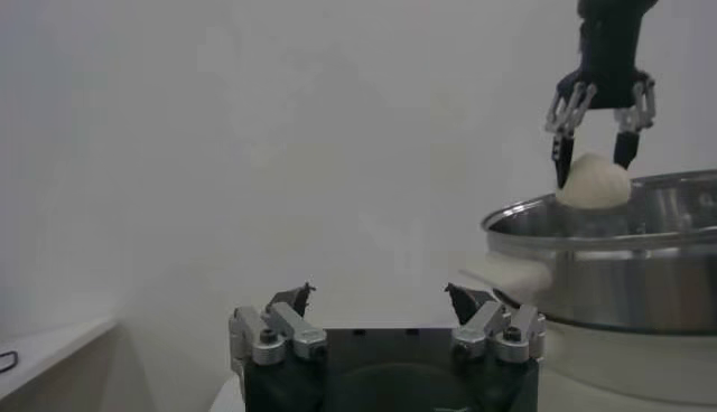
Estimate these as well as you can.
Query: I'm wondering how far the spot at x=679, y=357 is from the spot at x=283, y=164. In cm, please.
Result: Approx. 58.0 cm.
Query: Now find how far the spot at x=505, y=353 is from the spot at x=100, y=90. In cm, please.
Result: Approx. 75.6 cm.
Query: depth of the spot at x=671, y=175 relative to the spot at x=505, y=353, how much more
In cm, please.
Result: Approx. 27.2 cm.
